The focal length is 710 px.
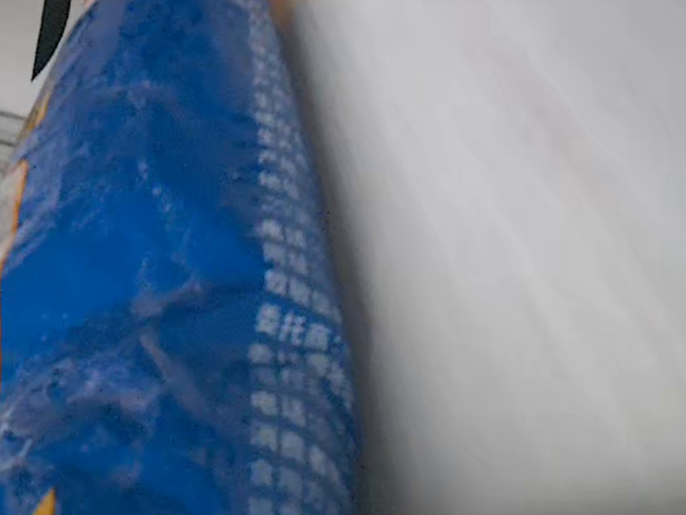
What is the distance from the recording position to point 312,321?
0.338 ft

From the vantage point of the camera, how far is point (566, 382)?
7.5 centimetres

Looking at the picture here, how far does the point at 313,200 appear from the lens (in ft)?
0.403

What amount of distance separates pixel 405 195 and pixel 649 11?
3.7 cm

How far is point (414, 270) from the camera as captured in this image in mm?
105

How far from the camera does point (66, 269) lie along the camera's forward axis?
0.340 ft

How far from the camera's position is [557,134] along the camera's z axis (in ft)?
0.281

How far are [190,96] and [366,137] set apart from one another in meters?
0.029

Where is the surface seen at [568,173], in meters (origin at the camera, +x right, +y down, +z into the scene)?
(0.020, -0.007, 0.083)

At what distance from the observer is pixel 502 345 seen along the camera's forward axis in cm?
8.5

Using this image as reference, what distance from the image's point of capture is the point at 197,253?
10.3 centimetres

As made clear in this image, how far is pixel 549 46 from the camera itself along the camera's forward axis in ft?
0.299

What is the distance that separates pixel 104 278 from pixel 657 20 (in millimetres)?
67

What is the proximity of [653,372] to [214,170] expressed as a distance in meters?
0.065

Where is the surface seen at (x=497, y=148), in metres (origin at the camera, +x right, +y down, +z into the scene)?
(0.016, -0.011, 0.094)

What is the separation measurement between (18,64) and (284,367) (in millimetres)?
407

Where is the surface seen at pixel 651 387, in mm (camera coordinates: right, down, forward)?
(24, 11, 68)
